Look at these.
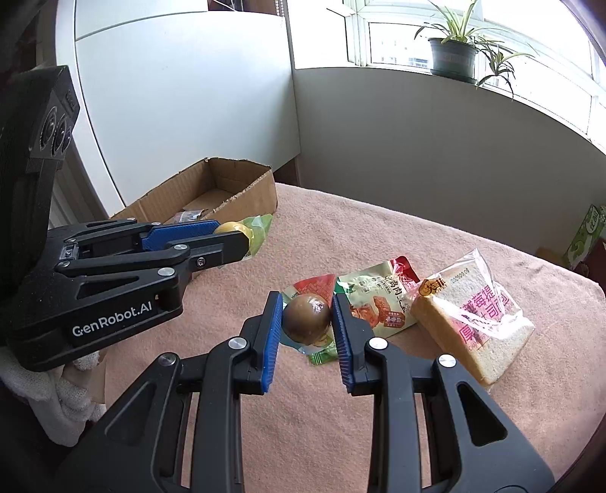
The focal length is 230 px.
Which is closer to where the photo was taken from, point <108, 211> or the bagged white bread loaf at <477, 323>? bagged white bread loaf at <477, 323>
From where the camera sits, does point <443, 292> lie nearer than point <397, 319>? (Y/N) Y
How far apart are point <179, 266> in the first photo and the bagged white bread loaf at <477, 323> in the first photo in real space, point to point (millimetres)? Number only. 200
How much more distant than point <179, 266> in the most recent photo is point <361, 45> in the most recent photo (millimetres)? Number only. 859
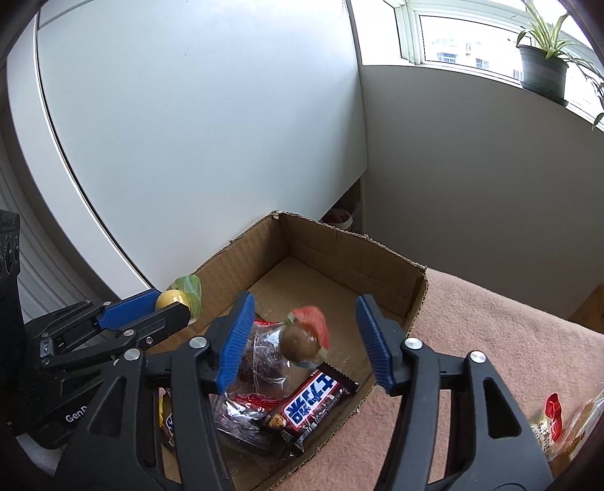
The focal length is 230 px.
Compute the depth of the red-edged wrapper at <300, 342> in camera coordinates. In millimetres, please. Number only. 127
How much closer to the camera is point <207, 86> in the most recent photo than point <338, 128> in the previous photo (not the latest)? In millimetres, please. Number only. 461
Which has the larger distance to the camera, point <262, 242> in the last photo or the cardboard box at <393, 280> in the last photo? point <262, 242> in the last photo
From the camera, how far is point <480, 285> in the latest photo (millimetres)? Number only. 612
